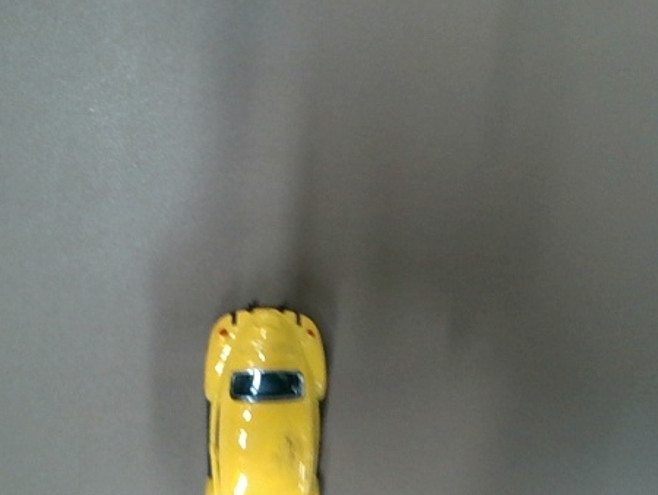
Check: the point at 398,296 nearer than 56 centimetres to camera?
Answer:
yes
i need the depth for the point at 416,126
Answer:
~21.6 centimetres
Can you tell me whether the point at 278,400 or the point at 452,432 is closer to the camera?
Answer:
the point at 278,400
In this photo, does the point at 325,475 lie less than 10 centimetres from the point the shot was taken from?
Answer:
no
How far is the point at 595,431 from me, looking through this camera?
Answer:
~25.3 centimetres
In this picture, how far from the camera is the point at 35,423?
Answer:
~22.0 centimetres
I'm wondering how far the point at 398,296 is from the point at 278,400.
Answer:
~6.6 centimetres
